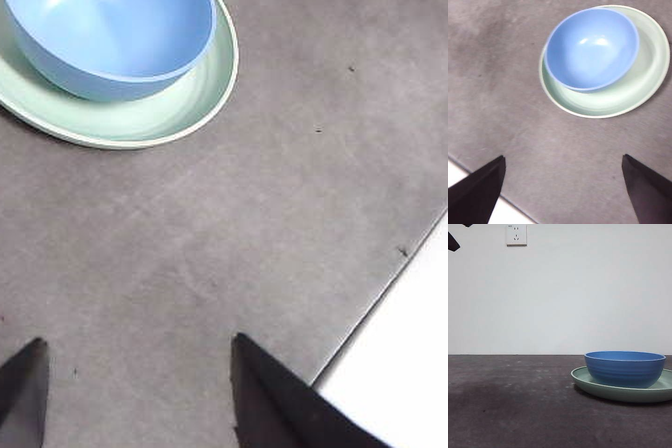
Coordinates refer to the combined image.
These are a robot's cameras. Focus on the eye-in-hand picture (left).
Robot, is the bowl at (105,3) under 200 millimetres from your finger tips? Answer yes or no.
no
